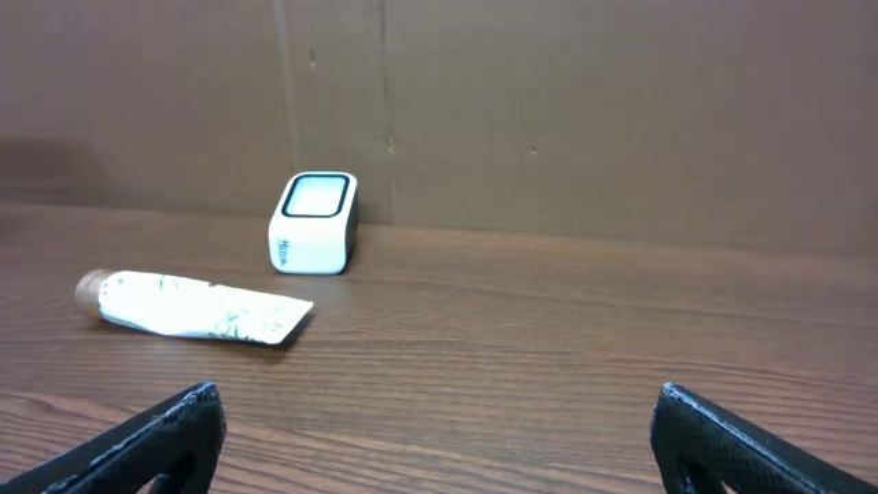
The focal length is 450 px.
length estimate for the white tube = 21.3cm
the white barcode scanner observed depth = 50.7cm
true distance the white barcode scanner at <312, 227> to the white tube at <172, 306> = 16.4cm
camera range to the white tube = 40.2cm
the white tube breadth = 5.3cm
